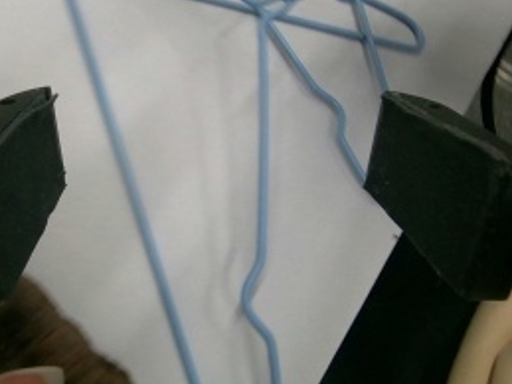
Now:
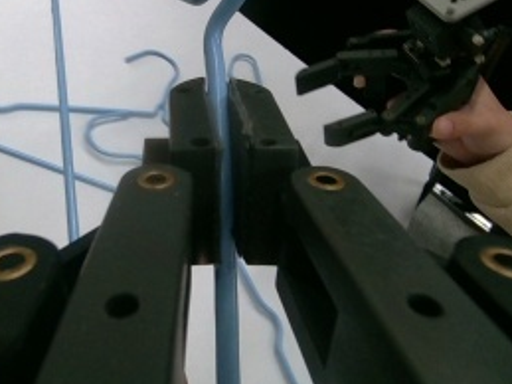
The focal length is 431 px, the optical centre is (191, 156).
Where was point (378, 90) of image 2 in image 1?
out of view
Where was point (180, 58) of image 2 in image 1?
out of view
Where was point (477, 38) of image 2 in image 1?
out of view
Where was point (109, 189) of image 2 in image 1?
out of view
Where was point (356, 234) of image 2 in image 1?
on the gripper
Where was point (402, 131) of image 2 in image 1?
moved
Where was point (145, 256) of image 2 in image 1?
on the gripper
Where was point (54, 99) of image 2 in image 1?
out of view
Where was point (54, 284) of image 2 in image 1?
on the gripper
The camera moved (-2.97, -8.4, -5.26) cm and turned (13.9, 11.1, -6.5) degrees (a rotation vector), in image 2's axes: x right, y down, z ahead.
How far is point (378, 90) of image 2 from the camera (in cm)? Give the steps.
Match in image 1: out of view, so can't triangulate
Depth by eye: about 38.6 cm
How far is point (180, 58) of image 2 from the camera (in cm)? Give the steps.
Match in image 1: out of view, so can't triangulate
Depth by eye: about 50.1 cm
